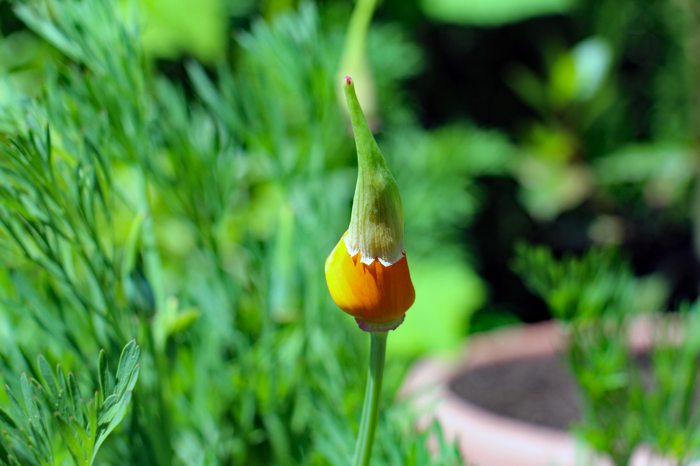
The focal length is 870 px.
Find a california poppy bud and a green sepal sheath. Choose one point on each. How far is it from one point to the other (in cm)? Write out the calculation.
California poppy bud: pixel (372, 240), depth ≈ 11.8 cm
Green sepal sheath: pixel (372, 196), depth ≈ 11.6 cm
Offset in the image plane ≈ 0.6 cm
Depth offset = 11.8 - 11.6 = 0.2 cm
Straight-line distance = √(offset in the image plane² + depth offset²) = √(0.6² + 0.2²) = 0.6 cm
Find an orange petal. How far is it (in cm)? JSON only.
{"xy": [369, 286], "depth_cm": 11.9}
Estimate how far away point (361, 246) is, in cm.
11.9
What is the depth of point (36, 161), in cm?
14.7
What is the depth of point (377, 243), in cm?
11.9
